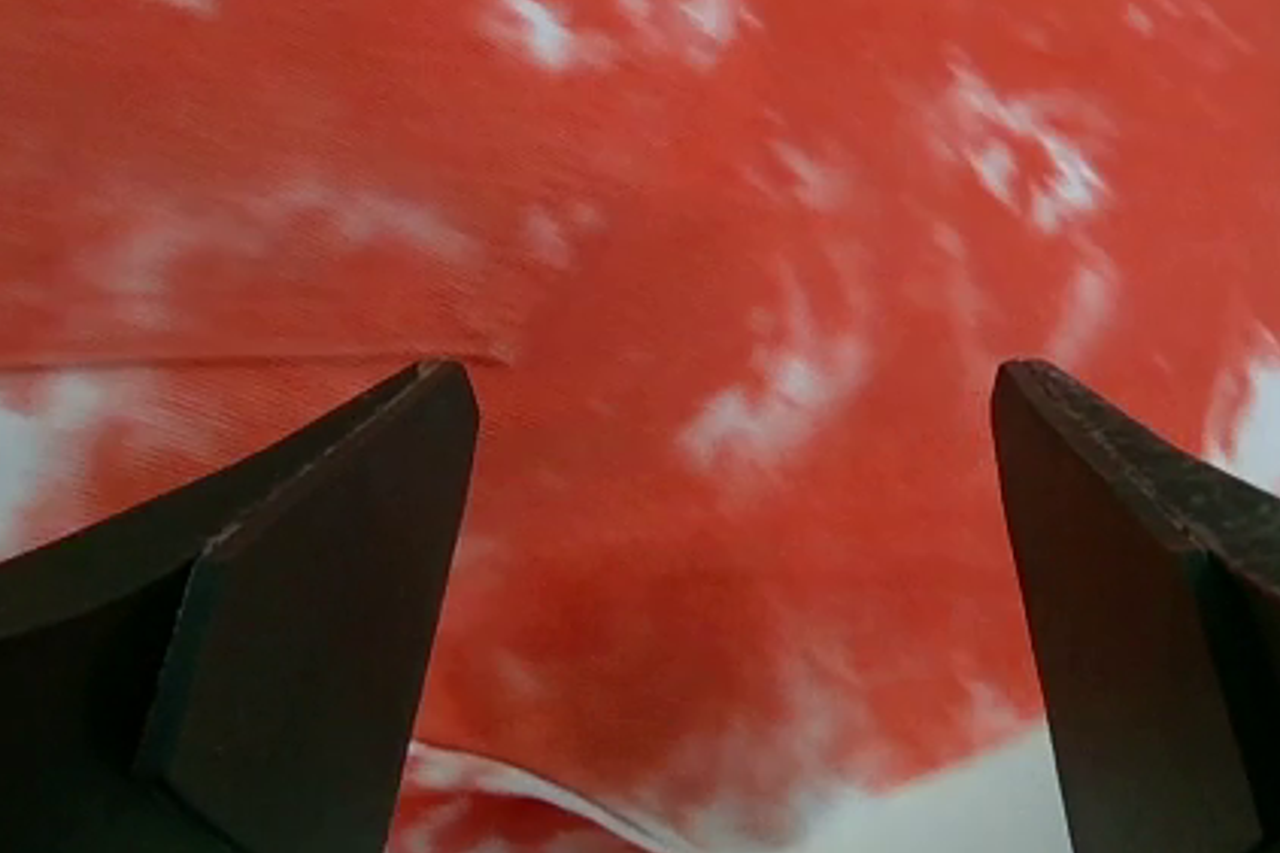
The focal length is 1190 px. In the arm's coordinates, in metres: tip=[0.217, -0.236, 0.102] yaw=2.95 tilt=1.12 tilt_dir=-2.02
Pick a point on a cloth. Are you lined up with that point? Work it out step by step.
Cloth: pixel (708, 53)
Going straight down, the gripper lands at: (591, 397)
Gap right in the picture ≈ 0.019 m
Gap up in the picture ≈ 0.060 m
Picture right, in the arm's axes = (cos(yaw), sin(yaw)) = (cos(2.95), sin(2.95)) = (-0.982, 0.190)
Picture up, in the arm's axes = (-sin(yaw), cos(yaw)) = (-0.190, -0.982)
Move = gap right × picture right + gap up × picture up = 0.019 × (-0.982, 0.190) + 0.060 × (-0.190, -0.982) = (-0.030, -0.055) m
Target = tip + move = (0.217, -0.236) + (-0.030, -0.055) = (0.187, -0.291) m
Distance to move = √((-0.030)² + (-0.055)²) = 0.063 m
Lined up (within 0.02 m)? 0.063 ≥ 0.02, so no
